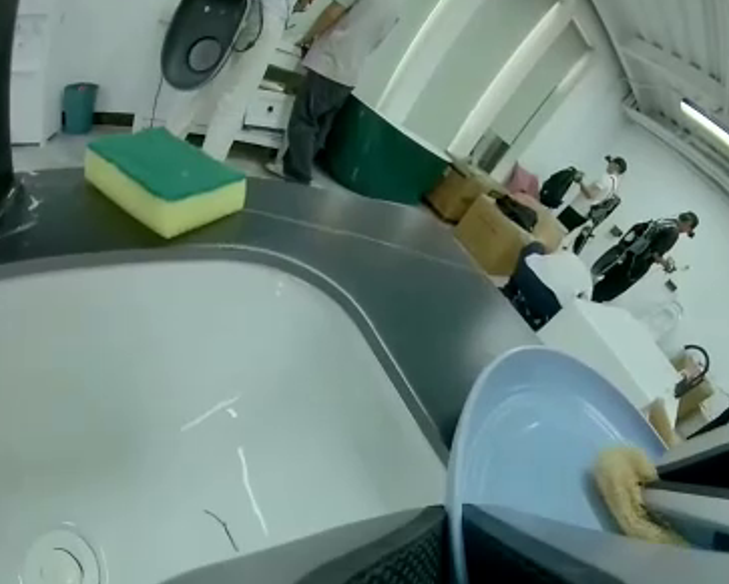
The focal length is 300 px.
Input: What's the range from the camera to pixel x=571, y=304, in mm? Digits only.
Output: 1184
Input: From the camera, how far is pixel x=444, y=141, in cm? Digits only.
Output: 309.4
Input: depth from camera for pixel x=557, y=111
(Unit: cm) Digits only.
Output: 299.1
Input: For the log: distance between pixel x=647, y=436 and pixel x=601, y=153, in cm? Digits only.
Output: 527.3
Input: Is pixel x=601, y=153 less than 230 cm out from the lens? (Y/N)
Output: N
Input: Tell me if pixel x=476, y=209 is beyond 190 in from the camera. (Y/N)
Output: N
